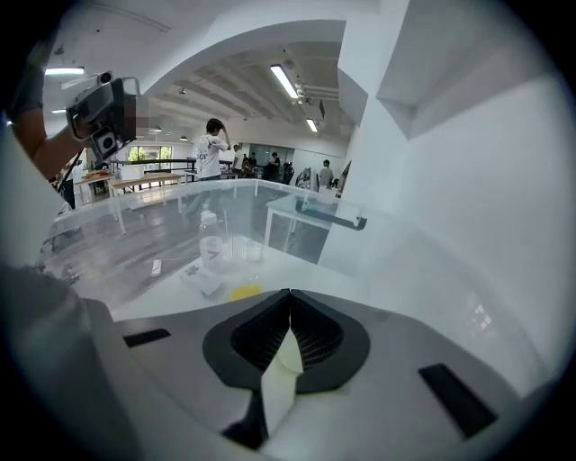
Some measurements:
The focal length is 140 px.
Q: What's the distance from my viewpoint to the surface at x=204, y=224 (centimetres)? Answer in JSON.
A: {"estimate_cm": 30.7}
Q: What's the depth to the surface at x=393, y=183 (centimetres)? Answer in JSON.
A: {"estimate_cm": 46.2}
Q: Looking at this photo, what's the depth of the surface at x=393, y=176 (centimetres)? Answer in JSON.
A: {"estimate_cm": 45.5}
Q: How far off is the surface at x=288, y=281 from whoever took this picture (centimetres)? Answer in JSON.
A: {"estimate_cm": 42.5}
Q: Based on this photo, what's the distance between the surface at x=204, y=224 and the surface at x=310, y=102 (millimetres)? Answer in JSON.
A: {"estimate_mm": 3610}
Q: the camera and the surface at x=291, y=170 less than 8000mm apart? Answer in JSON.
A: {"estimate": true}
